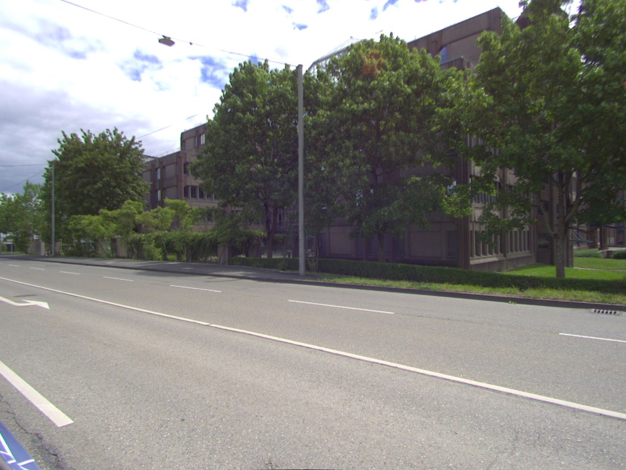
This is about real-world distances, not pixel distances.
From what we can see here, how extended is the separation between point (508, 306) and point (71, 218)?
43.5 m

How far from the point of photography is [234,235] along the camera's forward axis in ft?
84.2

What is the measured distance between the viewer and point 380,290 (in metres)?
12.2

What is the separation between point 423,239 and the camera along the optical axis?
27.2 metres

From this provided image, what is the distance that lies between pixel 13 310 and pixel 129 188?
39828 mm

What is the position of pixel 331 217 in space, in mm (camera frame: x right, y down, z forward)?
(975, -888, 20054)

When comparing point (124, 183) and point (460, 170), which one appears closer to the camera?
point (460, 170)

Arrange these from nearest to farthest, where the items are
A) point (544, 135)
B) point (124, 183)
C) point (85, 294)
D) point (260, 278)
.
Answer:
point (85, 294) < point (544, 135) < point (260, 278) < point (124, 183)

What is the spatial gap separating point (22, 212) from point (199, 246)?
45.1m

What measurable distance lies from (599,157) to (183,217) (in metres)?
23.7

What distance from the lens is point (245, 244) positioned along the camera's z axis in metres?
27.9

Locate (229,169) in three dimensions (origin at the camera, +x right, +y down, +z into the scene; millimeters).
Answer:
(-4791, -3669, 22424)

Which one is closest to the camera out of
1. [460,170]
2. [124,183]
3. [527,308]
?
[527,308]

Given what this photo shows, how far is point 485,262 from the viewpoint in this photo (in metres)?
27.1

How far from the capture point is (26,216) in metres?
55.1

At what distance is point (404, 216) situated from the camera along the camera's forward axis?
16848mm

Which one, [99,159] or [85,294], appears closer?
[85,294]

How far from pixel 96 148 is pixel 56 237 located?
1072cm

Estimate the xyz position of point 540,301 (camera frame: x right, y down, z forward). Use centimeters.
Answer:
(544, 154, 945)

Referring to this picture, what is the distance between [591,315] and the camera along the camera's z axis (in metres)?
7.99

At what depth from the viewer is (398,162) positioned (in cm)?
1840

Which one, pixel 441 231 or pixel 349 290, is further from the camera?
pixel 441 231

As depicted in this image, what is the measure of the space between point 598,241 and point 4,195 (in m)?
88.6
